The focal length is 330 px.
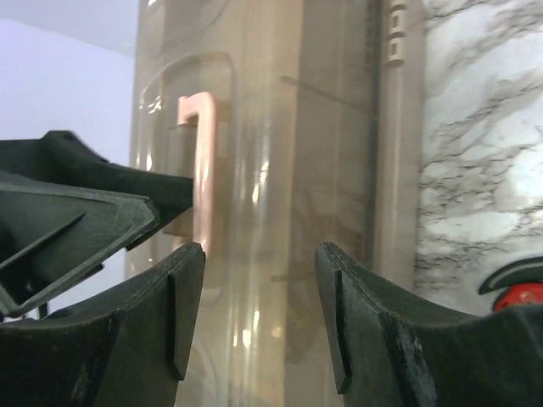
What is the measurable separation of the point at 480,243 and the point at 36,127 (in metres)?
0.807

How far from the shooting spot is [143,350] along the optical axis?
81 millimetres

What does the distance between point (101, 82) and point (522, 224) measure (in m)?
0.842

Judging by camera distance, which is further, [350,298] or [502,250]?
[502,250]

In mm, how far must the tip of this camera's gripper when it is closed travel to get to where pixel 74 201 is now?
94

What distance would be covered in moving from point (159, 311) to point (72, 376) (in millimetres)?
36

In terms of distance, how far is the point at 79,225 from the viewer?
0.530 feet

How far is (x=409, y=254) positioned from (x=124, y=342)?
0.299m

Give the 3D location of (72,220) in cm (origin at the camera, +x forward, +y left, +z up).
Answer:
(16.0, 9.8, -0.7)

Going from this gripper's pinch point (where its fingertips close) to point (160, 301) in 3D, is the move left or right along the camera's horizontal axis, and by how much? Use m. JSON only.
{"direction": "left", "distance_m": 0.026}

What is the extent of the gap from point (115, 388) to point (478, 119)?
327mm

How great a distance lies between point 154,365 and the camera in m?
0.088

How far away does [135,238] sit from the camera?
0.163m

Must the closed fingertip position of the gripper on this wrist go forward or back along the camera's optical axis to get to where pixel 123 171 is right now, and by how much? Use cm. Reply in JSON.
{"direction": "forward", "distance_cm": 7.4}

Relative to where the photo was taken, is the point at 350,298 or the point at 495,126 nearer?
the point at 350,298

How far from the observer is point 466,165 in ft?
0.972

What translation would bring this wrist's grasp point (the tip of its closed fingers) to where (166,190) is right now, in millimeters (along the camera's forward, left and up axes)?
(70, 64, 29)

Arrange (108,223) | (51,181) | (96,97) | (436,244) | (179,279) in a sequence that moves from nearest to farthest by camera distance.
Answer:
(179,279) → (108,223) → (51,181) → (436,244) → (96,97)

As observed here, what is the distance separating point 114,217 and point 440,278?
0.284 meters

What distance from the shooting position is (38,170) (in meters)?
0.217

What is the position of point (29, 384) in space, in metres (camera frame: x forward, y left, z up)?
(0.048, 0.036, -0.026)

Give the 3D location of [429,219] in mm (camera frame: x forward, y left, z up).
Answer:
(320, -150, -13)

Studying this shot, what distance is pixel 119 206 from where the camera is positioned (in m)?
0.160

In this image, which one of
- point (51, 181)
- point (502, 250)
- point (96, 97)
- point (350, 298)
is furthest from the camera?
point (96, 97)

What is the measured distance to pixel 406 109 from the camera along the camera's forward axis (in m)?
0.322

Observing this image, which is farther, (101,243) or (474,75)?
(474,75)

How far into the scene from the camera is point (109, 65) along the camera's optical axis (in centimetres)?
78.4
